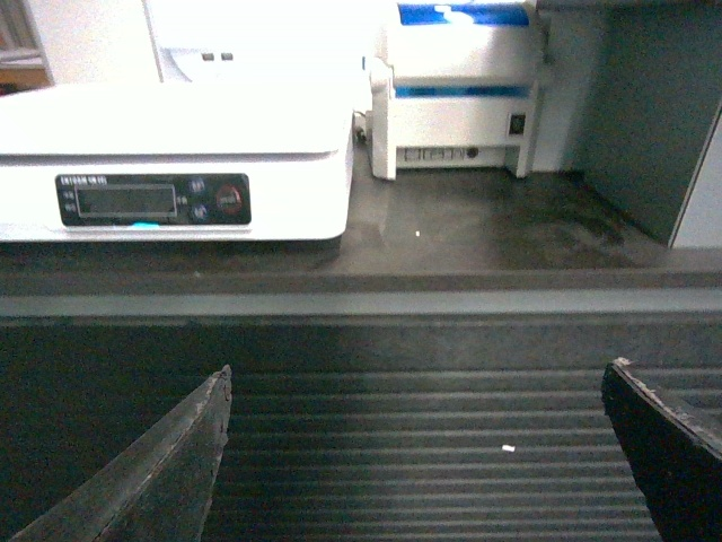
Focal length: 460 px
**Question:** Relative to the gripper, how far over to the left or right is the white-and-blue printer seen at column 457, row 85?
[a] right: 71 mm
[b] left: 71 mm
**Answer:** [a] right: 71 mm

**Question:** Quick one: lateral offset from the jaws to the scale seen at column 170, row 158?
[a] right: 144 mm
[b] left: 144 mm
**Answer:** [b] left: 144 mm

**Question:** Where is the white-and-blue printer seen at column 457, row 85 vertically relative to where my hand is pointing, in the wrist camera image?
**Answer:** up: 12 mm

